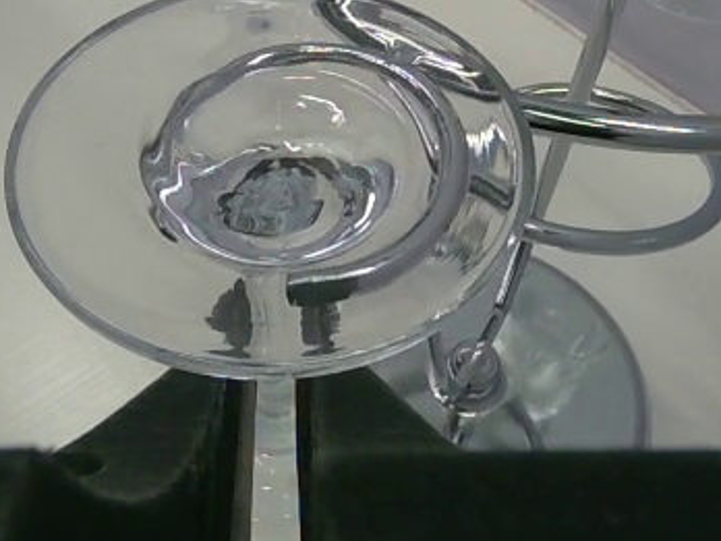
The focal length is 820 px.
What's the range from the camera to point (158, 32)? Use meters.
0.115
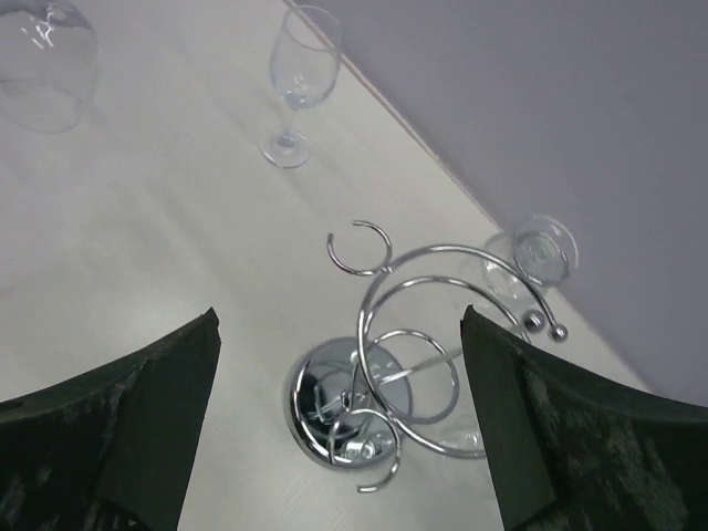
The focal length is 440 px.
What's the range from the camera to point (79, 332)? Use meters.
0.445
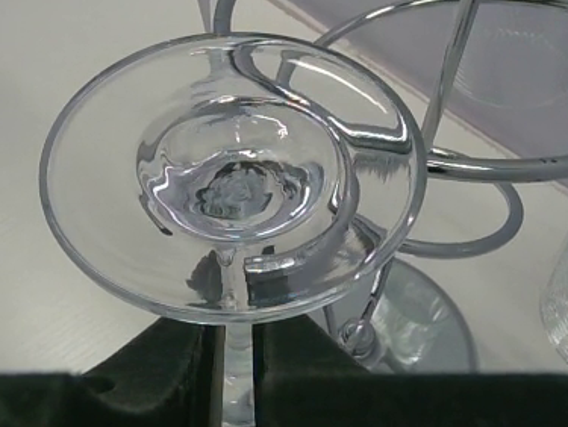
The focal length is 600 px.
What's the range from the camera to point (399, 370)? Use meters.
0.355
